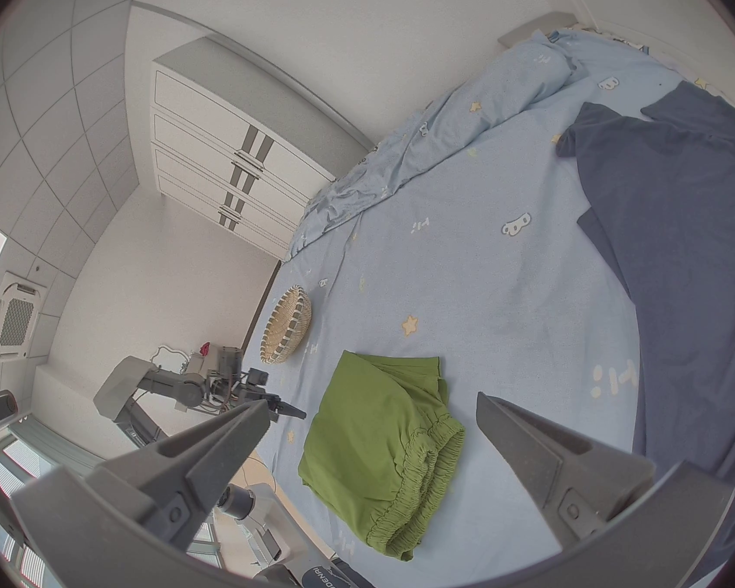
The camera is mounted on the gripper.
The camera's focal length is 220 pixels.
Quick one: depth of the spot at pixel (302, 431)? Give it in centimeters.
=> 47.4 cm.
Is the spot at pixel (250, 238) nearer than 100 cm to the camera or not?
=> no
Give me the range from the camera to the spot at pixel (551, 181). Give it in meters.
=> It's roughly 0.272 m from the lens.
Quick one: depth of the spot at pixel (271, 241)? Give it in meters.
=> I'd say 2.320 m.
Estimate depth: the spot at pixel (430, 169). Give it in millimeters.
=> Close to 575 mm.
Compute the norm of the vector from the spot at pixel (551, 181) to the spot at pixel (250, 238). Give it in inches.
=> About 105.7 in, straight-line.
